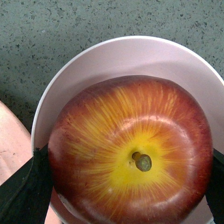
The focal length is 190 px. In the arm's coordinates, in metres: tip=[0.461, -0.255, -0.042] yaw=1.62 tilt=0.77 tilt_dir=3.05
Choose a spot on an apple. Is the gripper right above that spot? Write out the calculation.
Apple: at (131, 149)
Where the gripper would land: (126, 148)
Error right in the picture ≈ -0.006 m (measured parallel to the ground, though from here the point appears right of the landing spot)
Error up in the picture ≈ -0.002 m
Picture right, in the arm's axes = (cos(yaw), sin(yaw)) = (cos(1.62), sin(1.62)) = (-0.049, 0.999)
Picture up, in the arm's axes = (-sin(yaw), cos(yaw)) = (-0.999, -0.049)
Move = error right × picture right + error up × picture up = -0.006 × (-0.049, 0.999) + (-0.002) × (-0.999, -0.049) = (0.002, -0.006) m
Goal = tip + move = (0.461, -0.255) + (0.002, -0.006) = (0.463, -0.261) m
Length of the move = √(0.002² + (-0.006)²) = 0.006 m
Lined up (within 0.02 m)? 0.006 < 0.02, so yes
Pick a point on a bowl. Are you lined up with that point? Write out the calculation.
Bowl: at (145, 56)
Where the gripper would land: (126, 148)
Error right in the picture ≈ 0.011 m
Error up in the picture ≈ 0.056 m
Picture right, in the arm's axes = (cos(yaw), sin(yaw)) = (cos(1.62), sin(1.62)) = (-0.049, 0.999)
Picture up, in the arm's axes = (-sin(yaw), cos(yaw)) = (-0.999, -0.049)
Move = error right × picture right + error up × picture up = 0.011 × (-0.049, 0.999) + 0.056 × (-0.999, -0.049) = (-0.056, 0.008) m
Goal = tip + move = (0.461, -0.255) + (-0.056, 0.008) = (0.405, -0.247) m
Length of the move = √((-0.056)² + 0.008²) = 0.057 m
Lined up (within 0.02 m)? 0.057 ≥ 0.02, so no
